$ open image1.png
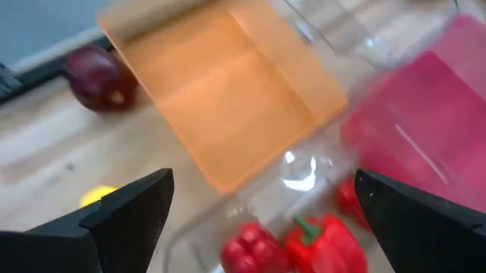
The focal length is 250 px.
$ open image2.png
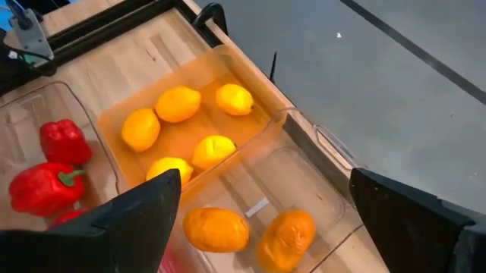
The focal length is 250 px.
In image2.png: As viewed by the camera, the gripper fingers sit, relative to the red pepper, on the right.
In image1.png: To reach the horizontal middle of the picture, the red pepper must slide left.
